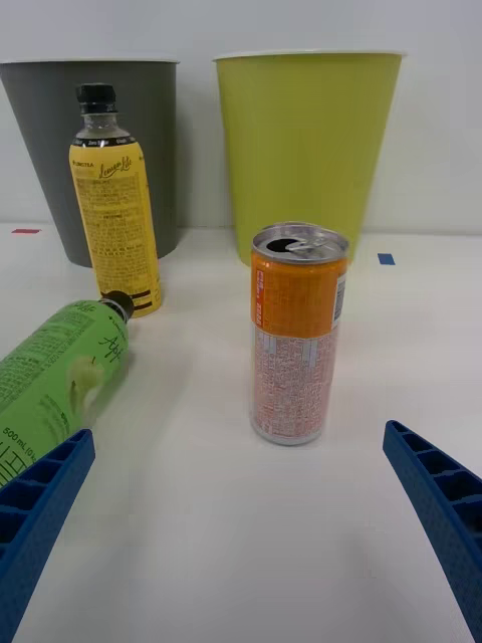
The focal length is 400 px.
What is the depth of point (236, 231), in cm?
51.9
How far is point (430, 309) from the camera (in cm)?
41.0
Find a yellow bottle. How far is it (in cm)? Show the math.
Position in the image: (109, 175)
Opposite edges: (91, 84), (137, 316)
Apparent size = √((137 − 91)² + (316 − 84)²) = 237 px
Physical size ≈ 20.6 cm
Distance = focal length × physical size / apparent size = 400 × 20.6 / 237 = 34.8 cm
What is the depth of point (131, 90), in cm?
40.5
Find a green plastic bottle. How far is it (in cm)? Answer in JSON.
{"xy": [45, 389], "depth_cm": 22.8}
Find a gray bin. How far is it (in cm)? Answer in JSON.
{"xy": [45, 105], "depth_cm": 39.6}
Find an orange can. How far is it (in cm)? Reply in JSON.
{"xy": [296, 284], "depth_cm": 19.4}
